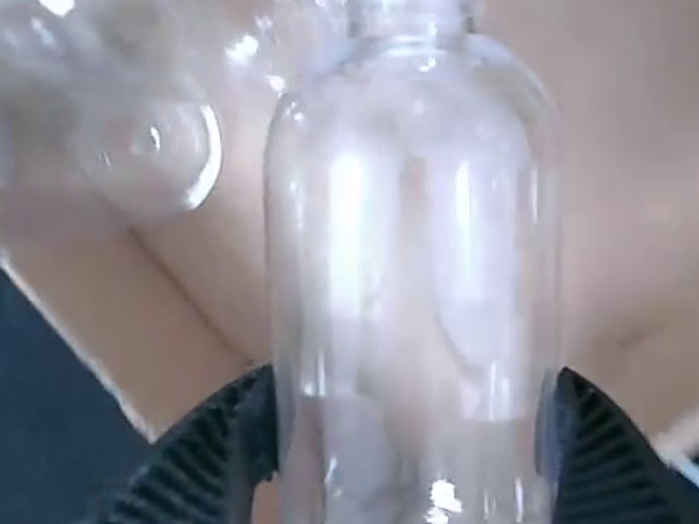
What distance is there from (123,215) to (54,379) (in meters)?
0.059

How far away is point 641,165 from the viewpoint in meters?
0.170

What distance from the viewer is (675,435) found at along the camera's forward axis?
13.8cm

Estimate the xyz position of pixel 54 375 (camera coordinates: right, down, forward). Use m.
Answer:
(-0.088, 0.034, 0.224)

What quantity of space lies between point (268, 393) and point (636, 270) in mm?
99

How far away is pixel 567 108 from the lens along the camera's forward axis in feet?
0.565

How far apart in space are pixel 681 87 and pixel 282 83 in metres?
0.093

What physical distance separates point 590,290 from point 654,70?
0.052 meters

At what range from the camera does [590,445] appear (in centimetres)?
10.6

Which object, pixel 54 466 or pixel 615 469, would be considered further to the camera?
pixel 54 466

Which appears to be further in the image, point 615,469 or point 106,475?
point 106,475

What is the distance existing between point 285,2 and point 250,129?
0.104 ft

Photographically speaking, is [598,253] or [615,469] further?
[598,253]

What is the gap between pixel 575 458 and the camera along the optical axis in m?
0.104

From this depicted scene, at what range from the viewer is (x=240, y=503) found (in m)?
0.103

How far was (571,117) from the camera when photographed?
172 mm

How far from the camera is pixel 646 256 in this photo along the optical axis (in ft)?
0.569

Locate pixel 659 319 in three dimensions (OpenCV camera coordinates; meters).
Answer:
(0.074, 0.014, 0.175)

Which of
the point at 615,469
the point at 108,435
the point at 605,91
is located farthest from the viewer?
the point at 108,435

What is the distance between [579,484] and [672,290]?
90 millimetres

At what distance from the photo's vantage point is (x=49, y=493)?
0.233 meters

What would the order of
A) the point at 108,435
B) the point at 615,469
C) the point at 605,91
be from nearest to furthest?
the point at 615,469, the point at 605,91, the point at 108,435

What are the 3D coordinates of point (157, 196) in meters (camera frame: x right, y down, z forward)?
(-0.051, -0.018, 0.200)
